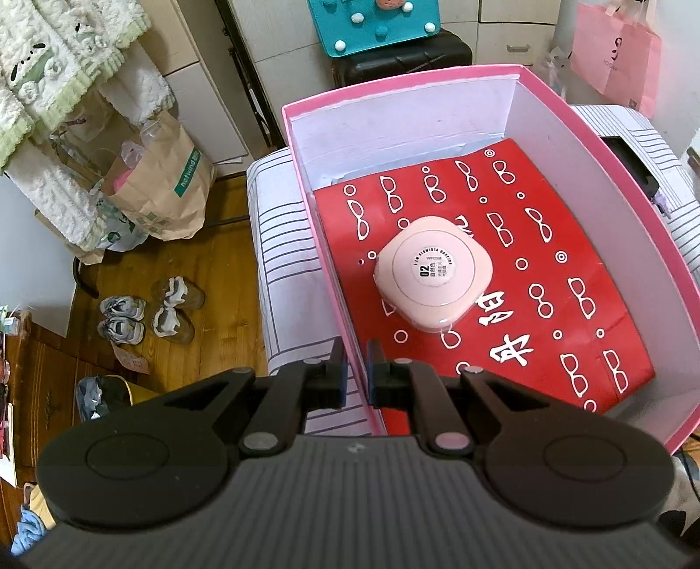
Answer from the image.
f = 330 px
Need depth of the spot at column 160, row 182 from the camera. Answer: Maybe 792 mm.
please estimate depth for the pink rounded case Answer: The camera is 217 mm from the pink rounded case.
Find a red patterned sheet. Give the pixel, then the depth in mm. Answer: column 547, row 307, 205 mm
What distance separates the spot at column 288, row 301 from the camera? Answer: The depth is 255 mm.
